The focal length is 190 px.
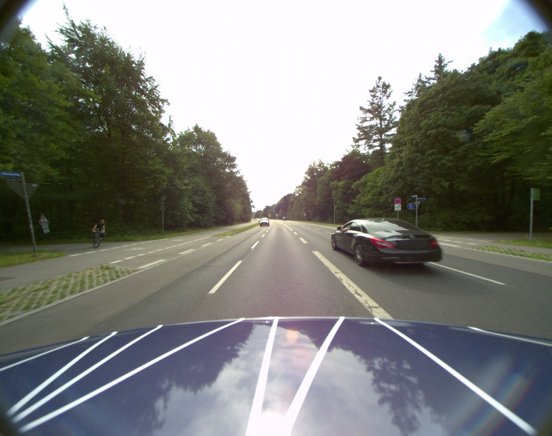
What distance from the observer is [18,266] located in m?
7.21

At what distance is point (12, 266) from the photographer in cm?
722

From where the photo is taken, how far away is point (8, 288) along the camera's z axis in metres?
5.06

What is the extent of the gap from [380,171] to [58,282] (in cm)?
3188

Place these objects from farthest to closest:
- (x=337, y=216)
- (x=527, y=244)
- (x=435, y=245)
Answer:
(x=337, y=216) → (x=527, y=244) → (x=435, y=245)

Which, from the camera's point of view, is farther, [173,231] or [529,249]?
[173,231]

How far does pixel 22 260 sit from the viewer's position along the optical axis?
817cm

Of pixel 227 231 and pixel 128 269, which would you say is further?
pixel 227 231

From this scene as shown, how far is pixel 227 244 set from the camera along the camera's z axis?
12909 mm

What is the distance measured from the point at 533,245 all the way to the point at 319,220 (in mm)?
49847

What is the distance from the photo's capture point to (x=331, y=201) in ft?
158

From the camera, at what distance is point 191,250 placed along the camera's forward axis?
1102 centimetres

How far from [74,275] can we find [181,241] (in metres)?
8.43

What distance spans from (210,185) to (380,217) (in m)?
28.3

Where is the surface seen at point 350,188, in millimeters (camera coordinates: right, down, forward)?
(13464, -5848, 35786)

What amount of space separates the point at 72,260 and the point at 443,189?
86.4 ft

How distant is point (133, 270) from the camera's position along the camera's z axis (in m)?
6.91

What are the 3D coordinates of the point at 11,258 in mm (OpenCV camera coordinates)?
(-12062, 1719, 8812)

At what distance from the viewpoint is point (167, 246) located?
1242cm

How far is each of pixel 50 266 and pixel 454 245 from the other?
1272 cm

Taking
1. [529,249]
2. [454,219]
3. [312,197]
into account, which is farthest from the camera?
[312,197]

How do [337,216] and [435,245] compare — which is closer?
[435,245]

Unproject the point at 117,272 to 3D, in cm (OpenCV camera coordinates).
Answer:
(-538, 178, 655)
